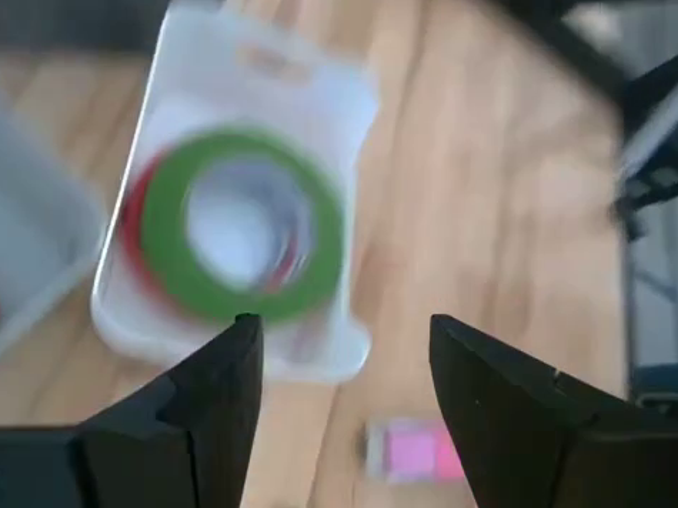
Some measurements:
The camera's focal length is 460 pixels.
Question: By how much does the camera's distance to pixel column 548, row 167 exceed its distance to pixel column 104, row 371 in cm? Roughly is fine.
Answer: ~29 cm.

Question: the depth at pixel column 550, row 287 in cm? Roughly is fine.
Answer: ~47 cm.

Question: Report the point-to-point distance between pixel column 548, row 167 and pixel column 387, row 119. Use cm. Roughly is fine.
Answer: ~23 cm.

Question: Checking: how far is pixel column 580, row 224 from my camera right now in cm? Roughly is fine.
Answer: ~54 cm.

Question: Measure how far pixel column 528, row 267 and pixel column 550, row 287 are from each other. Use cm. Roughly is fine.
Answer: ~3 cm.

